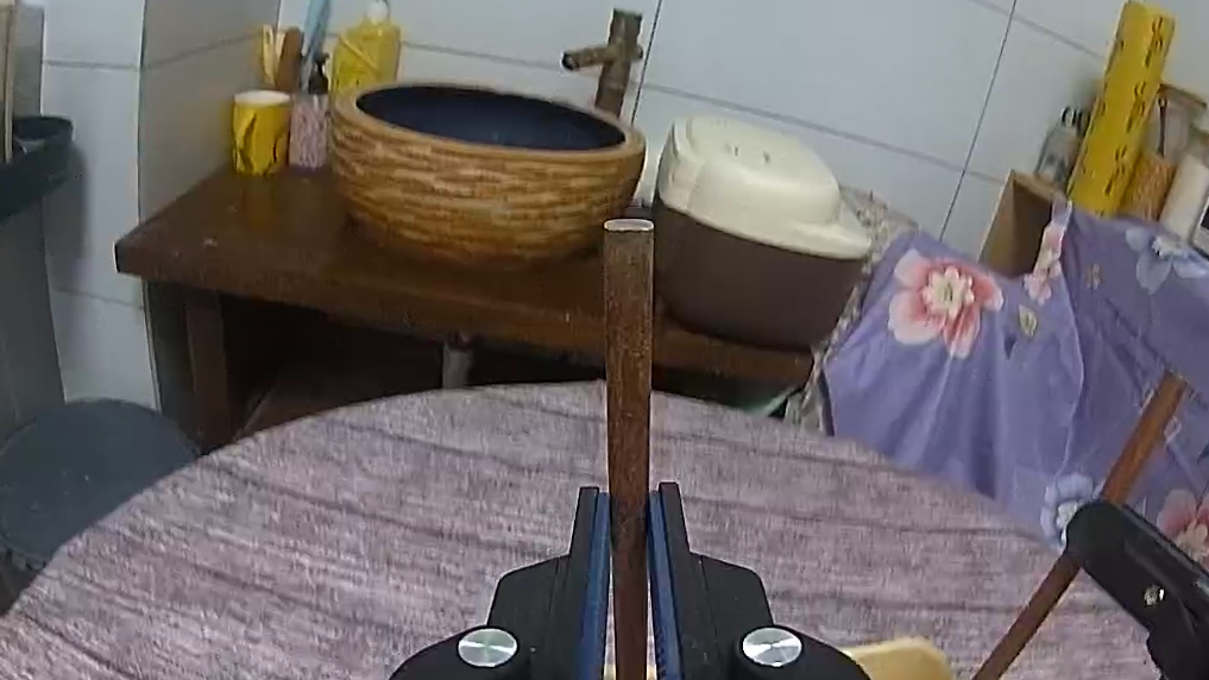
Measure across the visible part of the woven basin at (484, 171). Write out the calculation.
Actual span ≈ 34.6 cm
Edges: (328, 160), (632, 195)
Apparent span = √((632 − 328)² + (195 − 160)²) = 306 px
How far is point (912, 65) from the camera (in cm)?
110.3
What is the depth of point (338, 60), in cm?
96.2
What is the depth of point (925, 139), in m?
1.162
